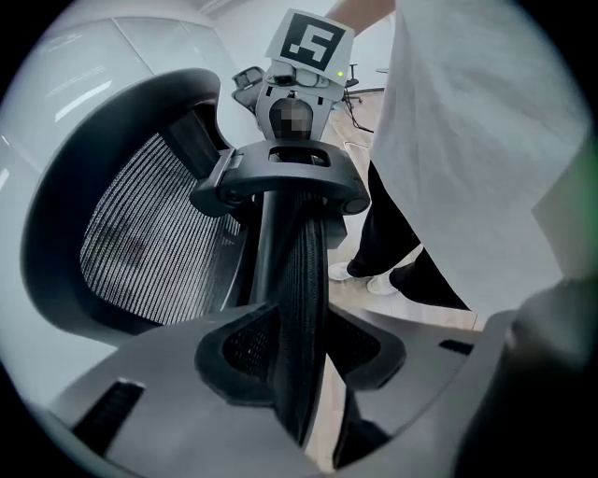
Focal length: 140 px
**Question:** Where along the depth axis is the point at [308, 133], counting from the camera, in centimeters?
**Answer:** It's roughly 17.6 centimeters from the lens.

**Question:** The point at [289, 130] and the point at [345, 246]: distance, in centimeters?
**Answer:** About 86.8 centimeters.

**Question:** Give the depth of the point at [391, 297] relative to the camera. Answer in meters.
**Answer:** 0.701 meters, roughly.

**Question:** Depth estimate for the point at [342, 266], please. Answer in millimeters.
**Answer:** 869 millimeters from the camera.

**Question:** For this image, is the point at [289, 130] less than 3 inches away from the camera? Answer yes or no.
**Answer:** No

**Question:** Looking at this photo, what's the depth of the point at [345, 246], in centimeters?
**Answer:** Its depth is about 95.0 centimeters.

